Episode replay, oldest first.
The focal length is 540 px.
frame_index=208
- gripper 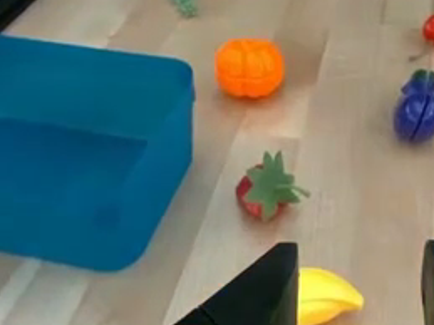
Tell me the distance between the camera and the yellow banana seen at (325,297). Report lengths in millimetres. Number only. 257
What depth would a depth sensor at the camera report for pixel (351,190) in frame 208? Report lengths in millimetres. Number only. 343
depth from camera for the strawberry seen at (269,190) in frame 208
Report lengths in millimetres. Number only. 318
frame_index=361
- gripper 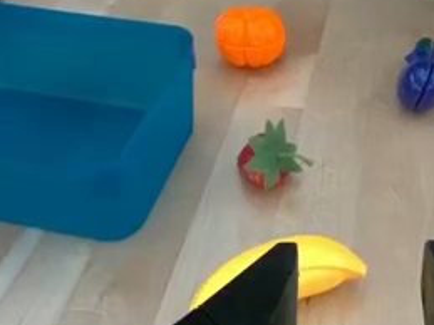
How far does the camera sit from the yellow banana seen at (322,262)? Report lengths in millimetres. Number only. 255
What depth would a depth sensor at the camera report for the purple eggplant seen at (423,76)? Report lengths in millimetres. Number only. 346
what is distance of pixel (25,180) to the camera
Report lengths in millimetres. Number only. 286
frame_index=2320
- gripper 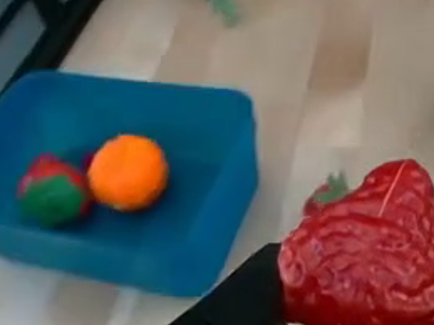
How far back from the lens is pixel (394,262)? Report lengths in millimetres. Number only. 83
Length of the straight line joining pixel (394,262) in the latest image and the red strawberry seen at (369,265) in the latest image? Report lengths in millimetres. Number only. 4
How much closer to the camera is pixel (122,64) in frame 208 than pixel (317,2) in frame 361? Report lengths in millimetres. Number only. 108
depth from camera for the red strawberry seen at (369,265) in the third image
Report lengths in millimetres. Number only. 84
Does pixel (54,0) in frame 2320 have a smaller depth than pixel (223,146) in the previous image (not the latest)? no
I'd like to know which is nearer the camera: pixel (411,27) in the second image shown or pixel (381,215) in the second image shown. pixel (381,215) in the second image shown
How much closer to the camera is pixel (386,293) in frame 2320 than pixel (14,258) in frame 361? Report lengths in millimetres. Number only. 234
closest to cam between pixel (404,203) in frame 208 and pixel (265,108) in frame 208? pixel (404,203) in frame 208
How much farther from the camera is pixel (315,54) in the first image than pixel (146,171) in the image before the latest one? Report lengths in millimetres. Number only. 145
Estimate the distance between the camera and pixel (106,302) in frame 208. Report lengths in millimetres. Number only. 302
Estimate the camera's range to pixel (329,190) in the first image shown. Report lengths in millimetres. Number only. 345
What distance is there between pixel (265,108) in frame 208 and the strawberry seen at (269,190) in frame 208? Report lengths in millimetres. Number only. 111
